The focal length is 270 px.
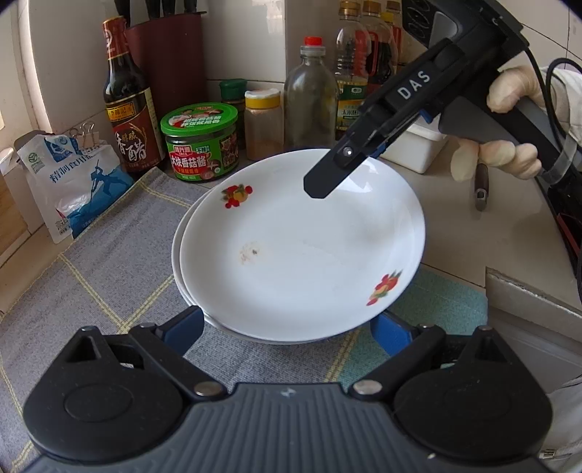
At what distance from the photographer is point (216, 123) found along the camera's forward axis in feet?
0.952

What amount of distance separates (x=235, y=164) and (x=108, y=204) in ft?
0.578

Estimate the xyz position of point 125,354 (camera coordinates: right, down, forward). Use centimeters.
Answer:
(-6.1, 4.2, 8.2)

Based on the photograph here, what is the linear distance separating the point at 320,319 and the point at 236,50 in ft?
1.266

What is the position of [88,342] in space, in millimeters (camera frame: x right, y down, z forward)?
(-73, 37, 75)

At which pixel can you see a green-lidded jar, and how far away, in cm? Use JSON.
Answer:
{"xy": [200, 146], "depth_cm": 29.5}

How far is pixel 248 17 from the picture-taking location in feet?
0.921

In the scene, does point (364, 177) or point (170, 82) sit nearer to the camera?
point (364, 177)

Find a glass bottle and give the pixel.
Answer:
(309, 106)

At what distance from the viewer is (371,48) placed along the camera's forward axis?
0.351 meters

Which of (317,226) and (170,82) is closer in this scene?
(317,226)

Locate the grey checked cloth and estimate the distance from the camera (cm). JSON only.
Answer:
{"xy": [102, 277], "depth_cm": 22.1}

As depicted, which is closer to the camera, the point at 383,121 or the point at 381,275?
the point at 383,121

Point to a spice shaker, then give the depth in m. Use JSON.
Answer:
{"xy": [264, 124], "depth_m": 0.331}

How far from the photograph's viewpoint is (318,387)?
2.45 inches

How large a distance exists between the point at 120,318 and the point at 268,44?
1.215 feet

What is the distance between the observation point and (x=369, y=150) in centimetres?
13.8

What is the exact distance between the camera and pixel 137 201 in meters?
0.305

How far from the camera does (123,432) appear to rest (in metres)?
0.039

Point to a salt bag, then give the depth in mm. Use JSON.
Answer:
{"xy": [73, 182], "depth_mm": 247}

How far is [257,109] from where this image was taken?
1.045 feet

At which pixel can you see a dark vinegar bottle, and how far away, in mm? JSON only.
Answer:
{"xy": [127, 109], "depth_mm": 268}

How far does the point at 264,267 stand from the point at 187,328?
8.5cm
